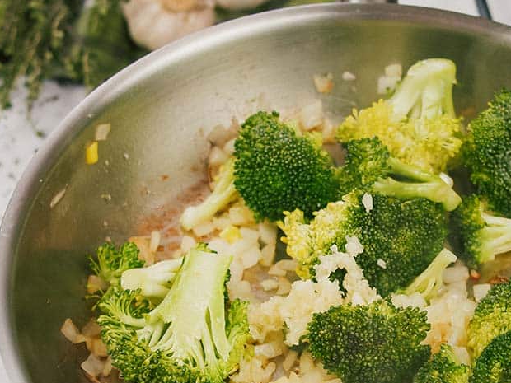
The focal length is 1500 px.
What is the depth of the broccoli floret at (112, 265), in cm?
63.2
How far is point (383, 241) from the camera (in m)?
0.63
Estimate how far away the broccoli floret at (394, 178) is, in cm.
64.5
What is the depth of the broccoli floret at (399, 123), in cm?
66.2
